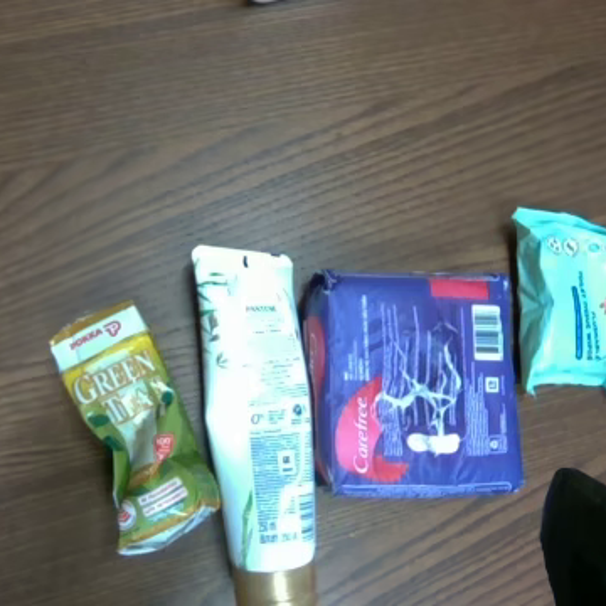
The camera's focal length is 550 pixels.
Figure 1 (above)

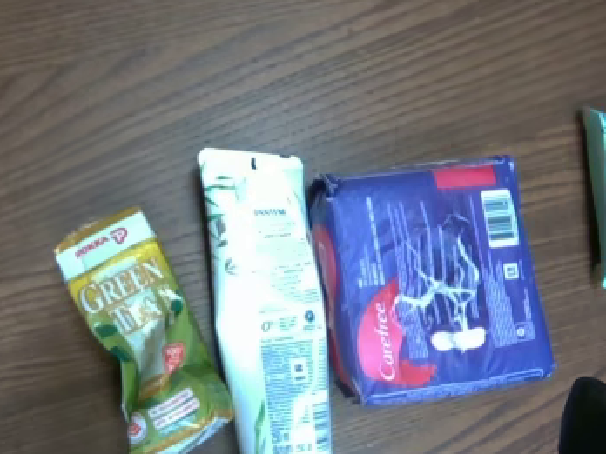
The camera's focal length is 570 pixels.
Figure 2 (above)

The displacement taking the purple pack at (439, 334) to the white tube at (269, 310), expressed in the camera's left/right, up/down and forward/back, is 3.6 inches to the left, 0.5 inches up and 0.4 inches forward.
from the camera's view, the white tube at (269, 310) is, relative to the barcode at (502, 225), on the left.
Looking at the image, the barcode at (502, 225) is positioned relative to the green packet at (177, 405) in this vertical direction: up.
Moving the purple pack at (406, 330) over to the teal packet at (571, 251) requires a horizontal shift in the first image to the right.
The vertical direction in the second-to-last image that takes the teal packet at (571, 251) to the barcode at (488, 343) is down.
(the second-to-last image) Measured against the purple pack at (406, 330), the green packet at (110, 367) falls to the left in the image.
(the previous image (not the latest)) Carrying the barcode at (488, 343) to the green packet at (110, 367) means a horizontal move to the left in the frame.
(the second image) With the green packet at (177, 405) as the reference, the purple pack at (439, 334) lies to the right in the picture.
